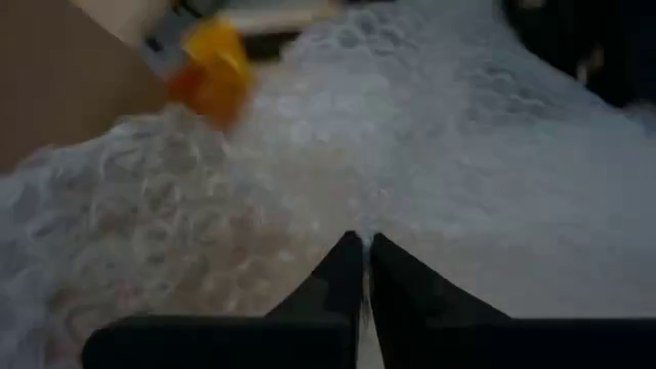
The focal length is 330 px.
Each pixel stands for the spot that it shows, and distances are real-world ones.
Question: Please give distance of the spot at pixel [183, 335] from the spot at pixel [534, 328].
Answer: I'd say 0.036 m.

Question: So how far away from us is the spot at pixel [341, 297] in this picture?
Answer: Somewhere near 0.063 m.

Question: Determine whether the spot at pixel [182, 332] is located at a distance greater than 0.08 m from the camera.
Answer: No.

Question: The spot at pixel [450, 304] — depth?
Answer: Somewhere near 0.061 m.

